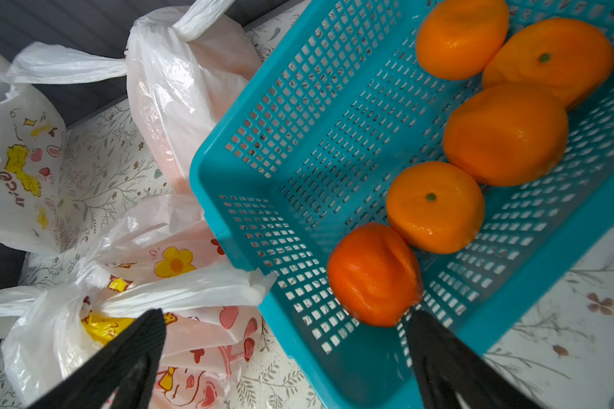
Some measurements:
Q1. Give the distance from the end effector fingertips to the basket at (290,118).
A: 7.4 cm B: 13.2 cm C: 23.4 cm
A1. C

